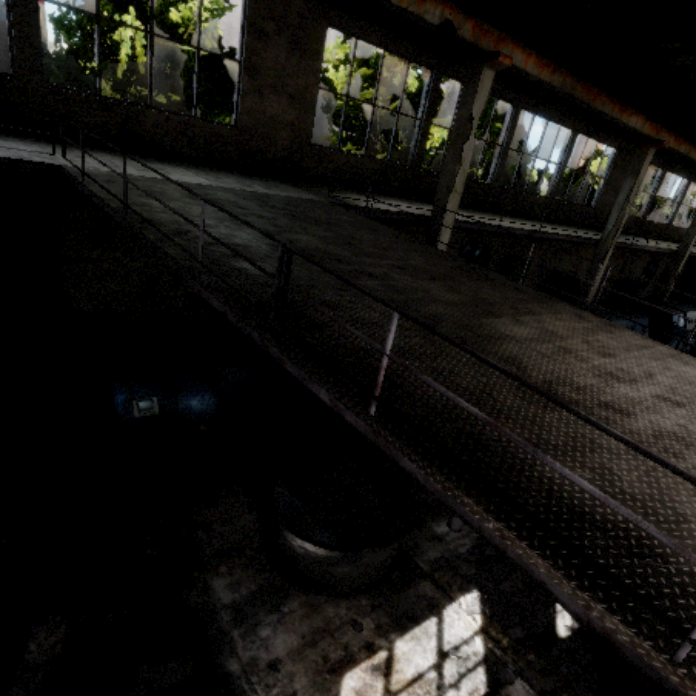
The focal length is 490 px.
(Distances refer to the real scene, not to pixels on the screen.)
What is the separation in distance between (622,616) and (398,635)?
4.99 metres

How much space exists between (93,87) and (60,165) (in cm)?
1047

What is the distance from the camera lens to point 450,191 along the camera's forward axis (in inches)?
501

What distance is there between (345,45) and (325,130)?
6222 centimetres

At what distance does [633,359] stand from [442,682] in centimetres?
438

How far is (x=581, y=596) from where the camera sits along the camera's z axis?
6.21 feet

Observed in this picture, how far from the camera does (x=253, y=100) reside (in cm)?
1207

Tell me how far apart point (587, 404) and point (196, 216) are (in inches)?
217

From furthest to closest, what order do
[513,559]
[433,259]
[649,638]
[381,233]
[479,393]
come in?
1. [381,233]
2. [433,259]
3. [479,393]
4. [513,559]
5. [649,638]

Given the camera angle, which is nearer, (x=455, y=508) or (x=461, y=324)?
(x=455, y=508)

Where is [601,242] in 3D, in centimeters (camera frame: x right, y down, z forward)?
(1021, -420, 1931)

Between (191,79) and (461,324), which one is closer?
(461,324)

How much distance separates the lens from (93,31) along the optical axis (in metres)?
15.0

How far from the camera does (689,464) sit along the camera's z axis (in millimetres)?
3099

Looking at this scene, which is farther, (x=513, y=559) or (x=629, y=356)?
(x=629, y=356)

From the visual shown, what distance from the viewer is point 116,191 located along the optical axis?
7.32m

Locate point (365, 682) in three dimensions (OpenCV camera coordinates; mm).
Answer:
(214, 3874, 5383)

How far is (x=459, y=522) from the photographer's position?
324 inches

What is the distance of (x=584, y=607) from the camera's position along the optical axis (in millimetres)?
1885

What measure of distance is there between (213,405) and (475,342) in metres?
4.91

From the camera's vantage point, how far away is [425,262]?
7.47m

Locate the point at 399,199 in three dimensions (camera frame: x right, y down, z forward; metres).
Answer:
(1.66, -4.50, 15.45)

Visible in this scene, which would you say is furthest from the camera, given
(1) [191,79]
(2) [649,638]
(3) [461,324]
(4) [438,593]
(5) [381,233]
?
(1) [191,79]
